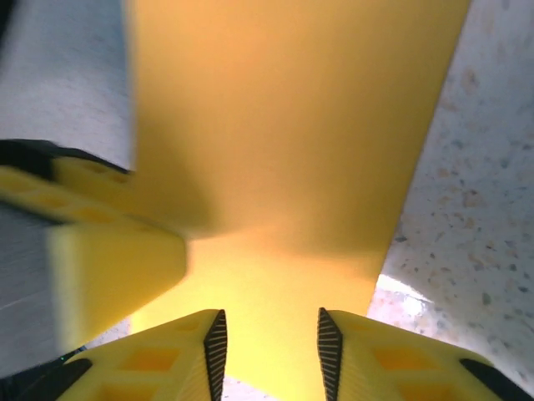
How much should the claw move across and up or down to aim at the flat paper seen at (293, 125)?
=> Right by 0.7 centimetres / up by 4.8 centimetres
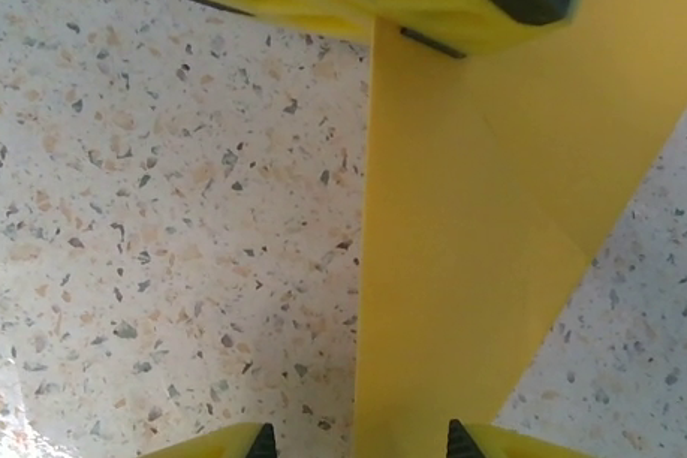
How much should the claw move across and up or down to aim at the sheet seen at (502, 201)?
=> Right by 3.2 centimetres / up by 2.0 centimetres
